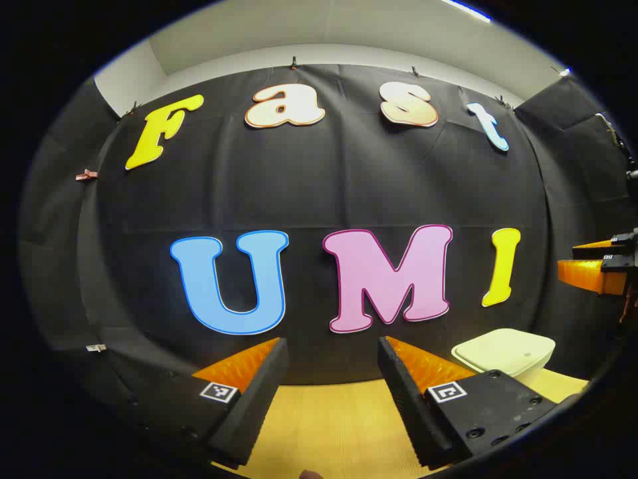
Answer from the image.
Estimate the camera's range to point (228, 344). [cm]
Looking through the camera, point (228, 344) is about 48.0 centimetres away.

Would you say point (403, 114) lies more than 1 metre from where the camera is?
No.

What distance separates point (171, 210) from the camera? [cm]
In this image, the depth of point (171, 210) is roughly 47.7 centimetres.

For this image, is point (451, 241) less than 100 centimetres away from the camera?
Yes.

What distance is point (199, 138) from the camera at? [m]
In camera coordinates, point (199, 138) has a depth of 0.505 metres.

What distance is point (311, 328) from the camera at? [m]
The range from the camera to point (311, 328) is 0.482 metres.

